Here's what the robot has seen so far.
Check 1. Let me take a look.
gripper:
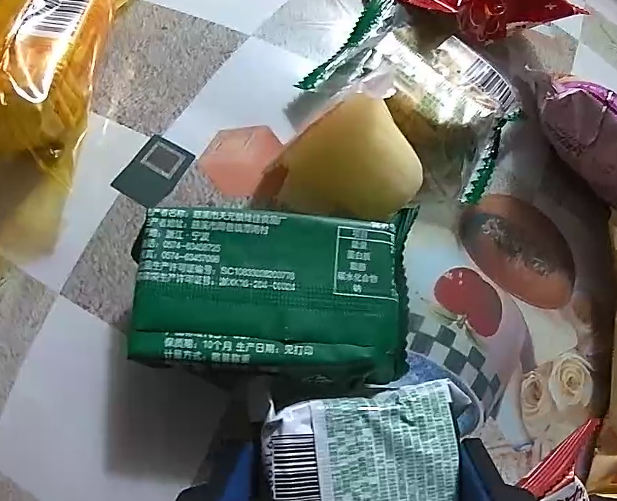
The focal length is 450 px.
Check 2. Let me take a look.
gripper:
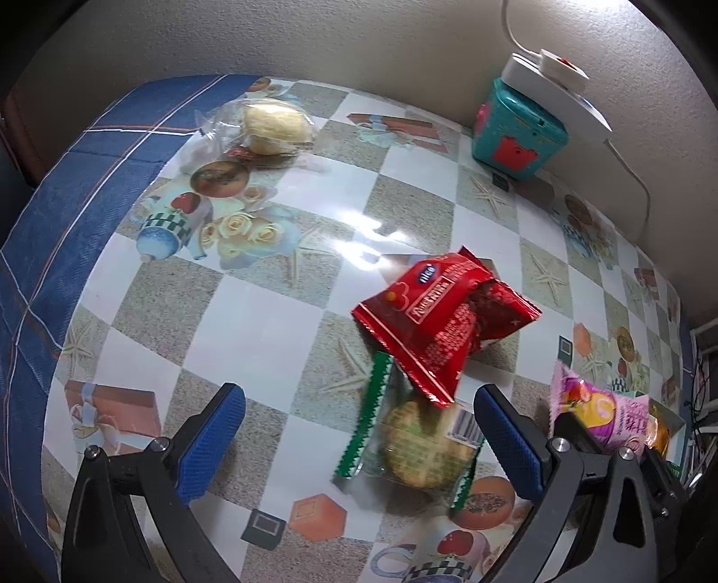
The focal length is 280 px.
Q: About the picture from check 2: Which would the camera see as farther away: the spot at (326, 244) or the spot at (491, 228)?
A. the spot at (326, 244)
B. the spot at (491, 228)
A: B
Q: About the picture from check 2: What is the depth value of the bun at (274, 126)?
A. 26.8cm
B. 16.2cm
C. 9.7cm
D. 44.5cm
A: B
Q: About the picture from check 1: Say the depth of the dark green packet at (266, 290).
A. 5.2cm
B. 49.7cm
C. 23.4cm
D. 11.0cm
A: D
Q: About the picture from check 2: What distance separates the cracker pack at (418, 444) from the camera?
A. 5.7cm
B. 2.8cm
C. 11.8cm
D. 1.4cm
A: C
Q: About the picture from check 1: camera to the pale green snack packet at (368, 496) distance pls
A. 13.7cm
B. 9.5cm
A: B
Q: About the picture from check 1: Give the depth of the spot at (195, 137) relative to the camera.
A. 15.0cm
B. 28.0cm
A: A
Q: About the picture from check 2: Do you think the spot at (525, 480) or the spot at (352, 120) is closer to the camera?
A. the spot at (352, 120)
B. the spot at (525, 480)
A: B
